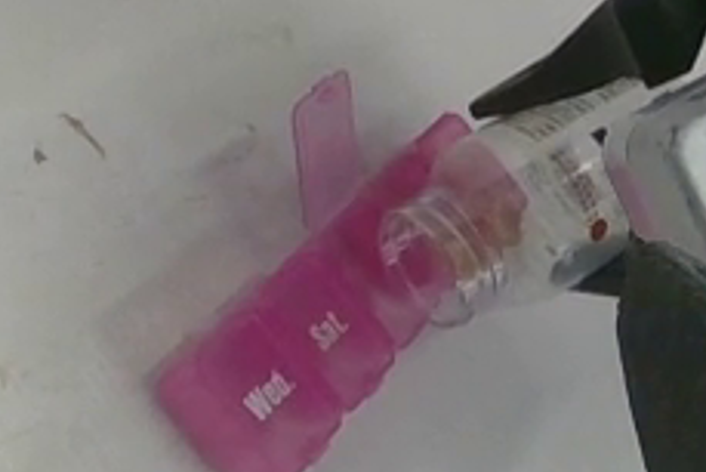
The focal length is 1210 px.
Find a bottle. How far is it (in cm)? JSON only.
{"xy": [516, 220], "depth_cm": 32.3}
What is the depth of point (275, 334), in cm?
30.4
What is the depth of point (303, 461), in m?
0.294
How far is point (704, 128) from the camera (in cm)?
19.3
